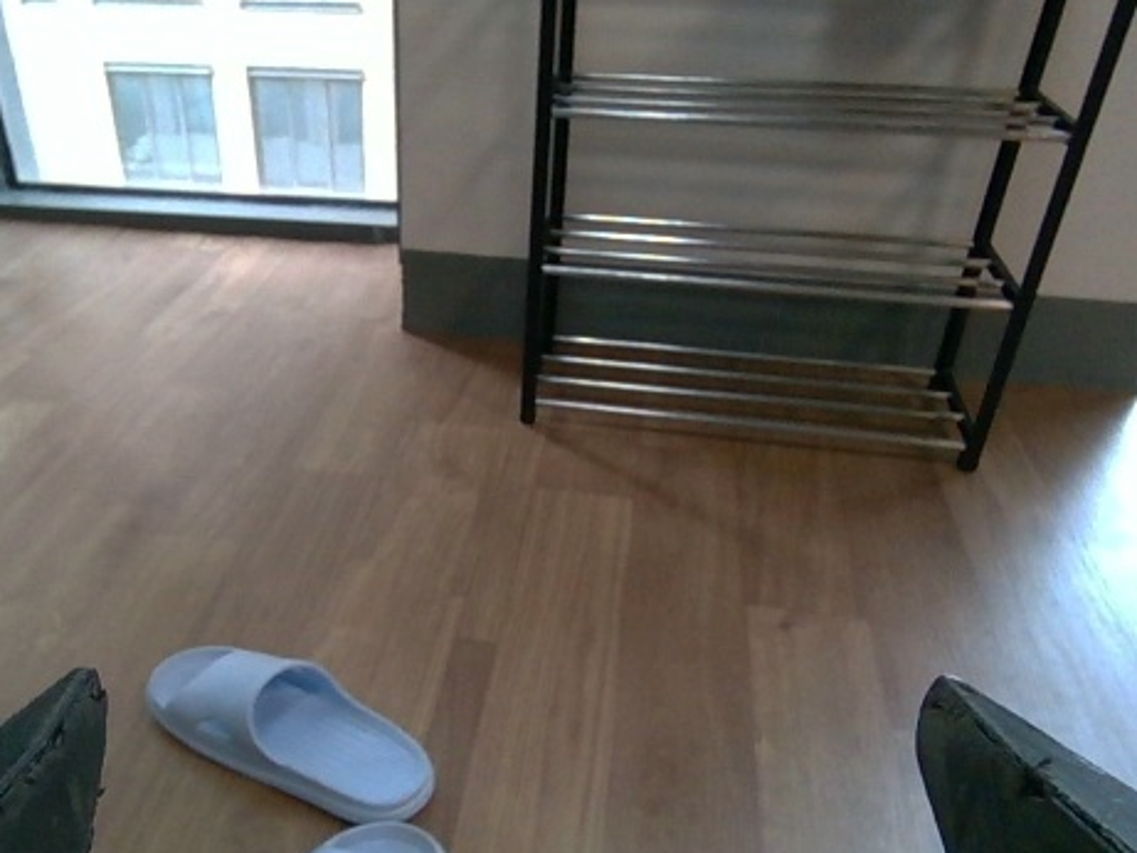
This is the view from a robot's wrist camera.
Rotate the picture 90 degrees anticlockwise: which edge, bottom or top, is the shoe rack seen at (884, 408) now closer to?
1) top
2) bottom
1) top
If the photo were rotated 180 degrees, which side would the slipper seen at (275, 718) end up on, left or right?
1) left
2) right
2) right
